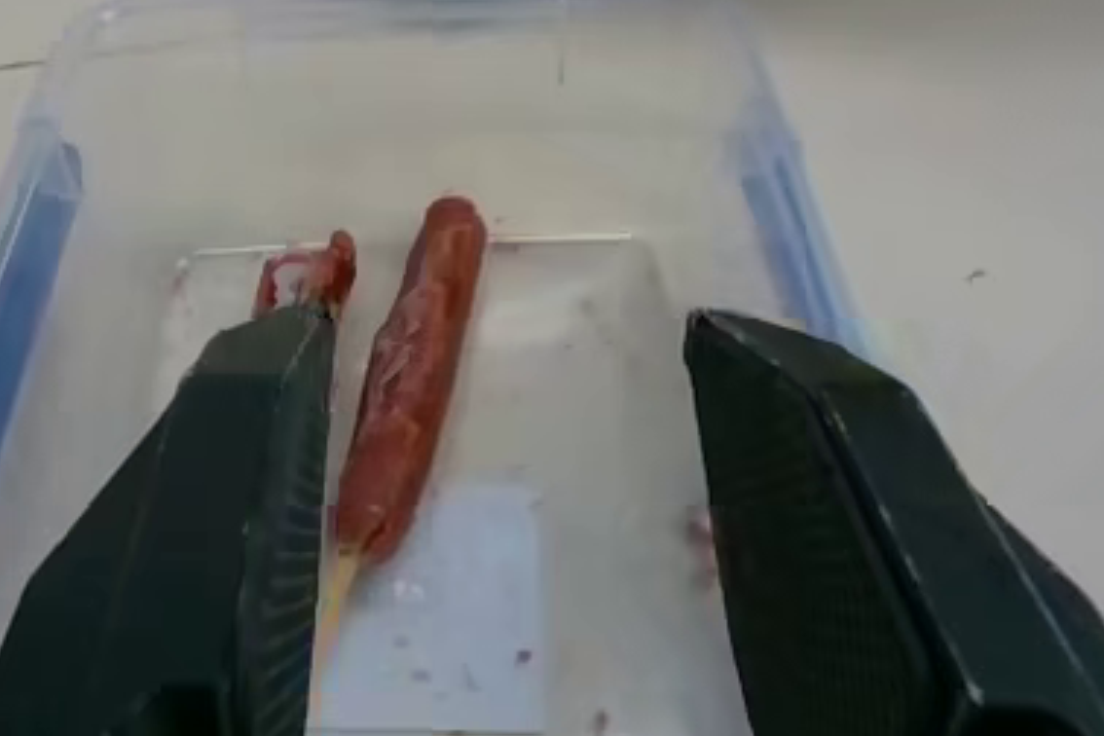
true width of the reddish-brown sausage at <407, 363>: 18 mm
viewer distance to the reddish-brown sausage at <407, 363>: 224 mm
